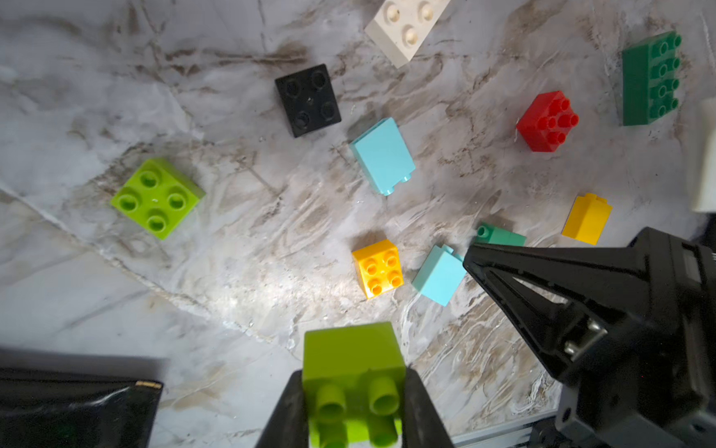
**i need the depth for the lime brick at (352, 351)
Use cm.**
Approximately 8.9cm

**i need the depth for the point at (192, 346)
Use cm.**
Approximately 19.8cm

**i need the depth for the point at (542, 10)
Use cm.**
Approximately 21.7cm

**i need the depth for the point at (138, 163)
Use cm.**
Approximately 16.3cm

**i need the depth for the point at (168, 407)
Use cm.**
Approximately 20.3cm

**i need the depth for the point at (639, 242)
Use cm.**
Approximately 15.0cm

